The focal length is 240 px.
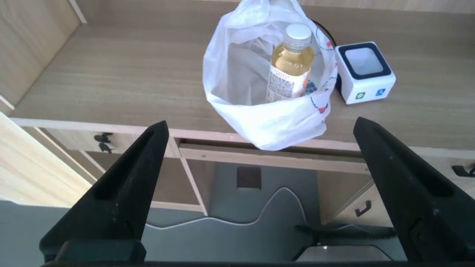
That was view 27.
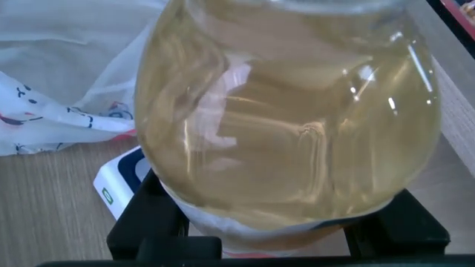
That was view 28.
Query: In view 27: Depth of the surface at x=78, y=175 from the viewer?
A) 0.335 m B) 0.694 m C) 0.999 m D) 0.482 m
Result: B
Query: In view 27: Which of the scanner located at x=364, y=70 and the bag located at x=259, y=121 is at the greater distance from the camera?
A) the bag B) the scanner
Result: B
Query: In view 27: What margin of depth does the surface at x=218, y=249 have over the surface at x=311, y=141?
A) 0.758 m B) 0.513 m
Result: B
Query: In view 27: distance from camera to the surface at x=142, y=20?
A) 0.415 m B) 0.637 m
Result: B
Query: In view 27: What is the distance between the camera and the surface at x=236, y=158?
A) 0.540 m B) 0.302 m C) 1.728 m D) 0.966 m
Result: A
